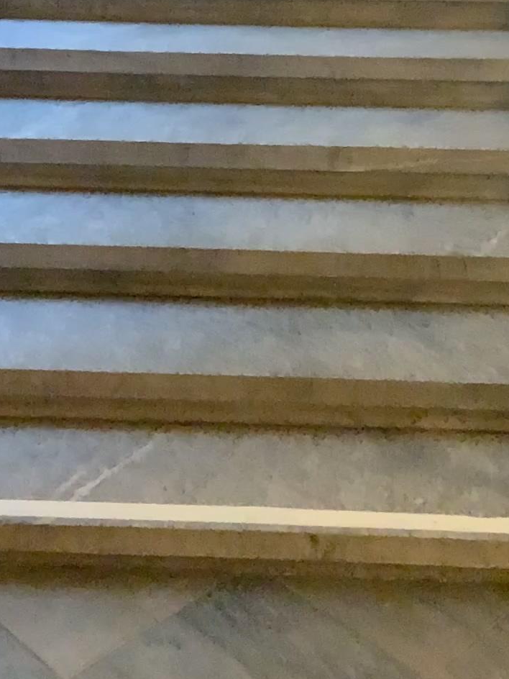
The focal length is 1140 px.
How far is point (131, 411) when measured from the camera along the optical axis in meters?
2.53

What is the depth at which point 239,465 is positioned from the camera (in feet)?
7.87

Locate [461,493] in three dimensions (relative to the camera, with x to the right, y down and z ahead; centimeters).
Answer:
(41, 30, 229)

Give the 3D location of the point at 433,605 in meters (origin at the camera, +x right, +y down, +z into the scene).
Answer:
(0.34, 0.50, 2.20)

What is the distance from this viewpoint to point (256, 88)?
3133 mm

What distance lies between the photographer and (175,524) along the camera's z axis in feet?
7.40

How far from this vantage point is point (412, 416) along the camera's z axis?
2.47m

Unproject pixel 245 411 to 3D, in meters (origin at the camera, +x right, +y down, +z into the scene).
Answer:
(-0.02, 0.15, 2.50)

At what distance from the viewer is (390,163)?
288 centimetres

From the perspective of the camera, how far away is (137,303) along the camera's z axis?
270cm

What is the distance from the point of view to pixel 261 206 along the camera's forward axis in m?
2.82

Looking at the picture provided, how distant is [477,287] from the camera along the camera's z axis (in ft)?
8.61
